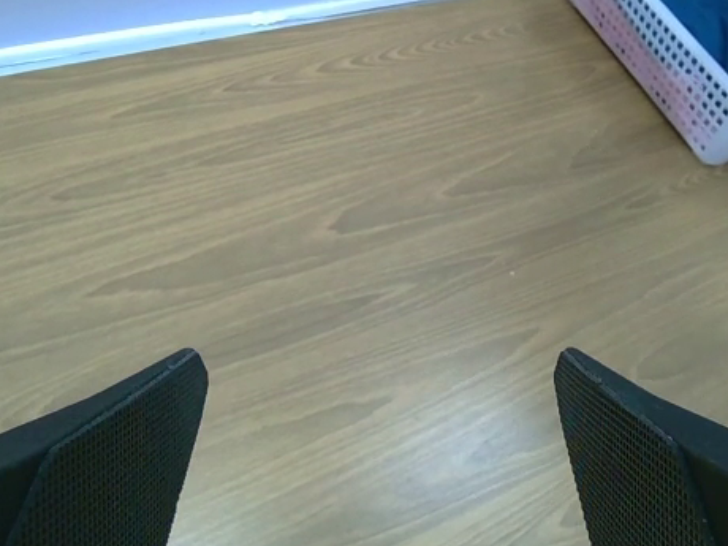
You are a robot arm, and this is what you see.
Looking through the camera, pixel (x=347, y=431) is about 43.7 centimetres away.
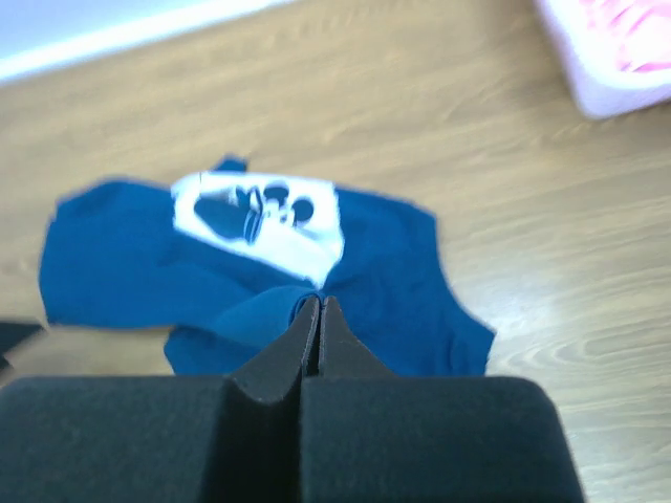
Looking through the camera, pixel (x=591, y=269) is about 38.0 centimetres away.
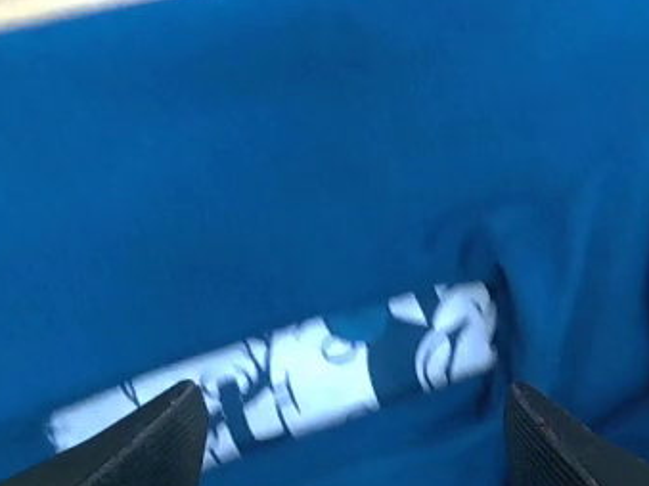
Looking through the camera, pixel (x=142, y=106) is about 18.0 centimetres away.
